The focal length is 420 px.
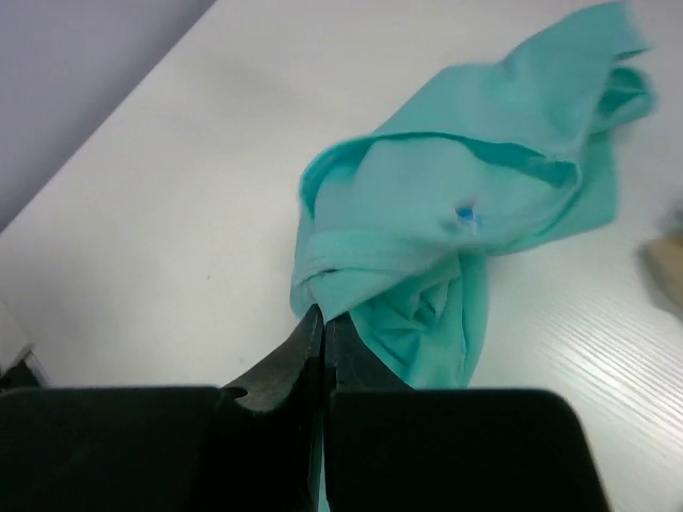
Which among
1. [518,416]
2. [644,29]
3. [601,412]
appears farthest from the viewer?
[644,29]

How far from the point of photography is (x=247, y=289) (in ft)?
1.11

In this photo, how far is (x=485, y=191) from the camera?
0.24 metres

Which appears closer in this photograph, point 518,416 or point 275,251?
point 518,416

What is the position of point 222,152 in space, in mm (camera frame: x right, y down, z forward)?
(-114, -101, 397)

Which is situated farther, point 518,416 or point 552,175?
point 552,175

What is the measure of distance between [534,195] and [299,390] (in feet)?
0.72

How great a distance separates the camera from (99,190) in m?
0.42

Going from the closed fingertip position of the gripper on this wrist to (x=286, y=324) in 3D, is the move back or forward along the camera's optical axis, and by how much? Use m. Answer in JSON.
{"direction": "forward", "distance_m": 0.170}

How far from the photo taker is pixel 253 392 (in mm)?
75

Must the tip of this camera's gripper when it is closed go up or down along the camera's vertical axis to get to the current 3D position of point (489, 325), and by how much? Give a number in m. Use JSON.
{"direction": "down", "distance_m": 0.025}

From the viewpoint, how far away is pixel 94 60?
463mm

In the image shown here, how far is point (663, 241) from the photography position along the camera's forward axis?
262 millimetres

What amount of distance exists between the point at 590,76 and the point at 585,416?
0.722 ft

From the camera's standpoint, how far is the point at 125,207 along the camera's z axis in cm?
40.7

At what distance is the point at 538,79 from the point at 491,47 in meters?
0.09

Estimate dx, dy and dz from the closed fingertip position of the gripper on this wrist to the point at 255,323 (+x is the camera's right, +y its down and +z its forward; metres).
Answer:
(-0.063, 0.031, 0.177)

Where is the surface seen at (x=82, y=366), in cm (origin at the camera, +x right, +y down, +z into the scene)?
(-22.3, 9.2, 35.6)

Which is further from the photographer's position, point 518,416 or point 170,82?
point 170,82

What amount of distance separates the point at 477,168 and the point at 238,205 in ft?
0.69

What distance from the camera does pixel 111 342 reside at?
35.6 centimetres

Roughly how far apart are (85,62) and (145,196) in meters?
0.19

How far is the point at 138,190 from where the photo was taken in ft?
1.34

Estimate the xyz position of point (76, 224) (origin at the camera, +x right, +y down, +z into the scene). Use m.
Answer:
(-0.267, -0.035, 0.417)

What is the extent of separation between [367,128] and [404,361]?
21.7 cm

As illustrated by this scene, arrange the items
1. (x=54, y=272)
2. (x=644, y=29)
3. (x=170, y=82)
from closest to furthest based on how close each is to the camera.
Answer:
1. (x=644, y=29)
2. (x=54, y=272)
3. (x=170, y=82)

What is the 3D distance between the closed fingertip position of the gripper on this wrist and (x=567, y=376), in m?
0.19
